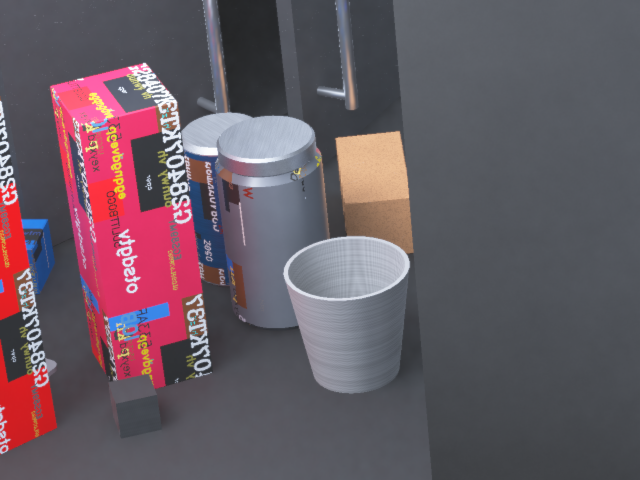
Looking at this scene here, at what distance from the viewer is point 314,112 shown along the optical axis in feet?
6.62

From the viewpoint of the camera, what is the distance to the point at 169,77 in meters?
1.99

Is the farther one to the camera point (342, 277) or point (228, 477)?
point (342, 277)

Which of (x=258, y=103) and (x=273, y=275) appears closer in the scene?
(x=273, y=275)

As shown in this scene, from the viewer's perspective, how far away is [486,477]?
4.942 ft

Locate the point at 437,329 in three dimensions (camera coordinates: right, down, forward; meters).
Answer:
(0.070, 0.053, 1.457)

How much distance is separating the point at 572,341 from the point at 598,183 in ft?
0.35

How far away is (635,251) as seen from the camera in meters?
1.42

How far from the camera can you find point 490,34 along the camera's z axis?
1357mm

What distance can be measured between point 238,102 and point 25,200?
0.895ft

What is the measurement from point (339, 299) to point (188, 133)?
23.1cm

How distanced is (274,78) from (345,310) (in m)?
0.51

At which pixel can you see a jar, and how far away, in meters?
[268, 212], 1.774 meters

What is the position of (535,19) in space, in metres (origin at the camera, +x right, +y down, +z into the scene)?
(0.119, -0.121, 1.350)

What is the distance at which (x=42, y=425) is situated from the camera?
173.3 cm

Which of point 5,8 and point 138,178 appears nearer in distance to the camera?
point 138,178

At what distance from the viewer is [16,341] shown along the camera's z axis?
1.69 m

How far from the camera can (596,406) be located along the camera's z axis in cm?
147.2
